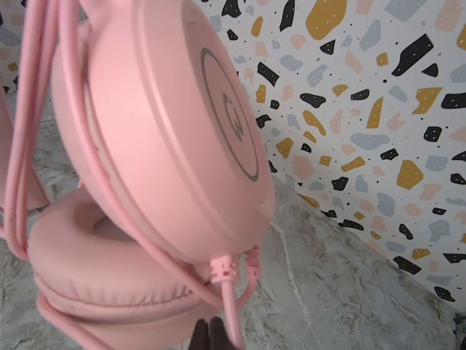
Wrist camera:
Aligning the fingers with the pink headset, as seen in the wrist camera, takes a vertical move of 69 mm up.
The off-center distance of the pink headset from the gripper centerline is 12 mm to the left.
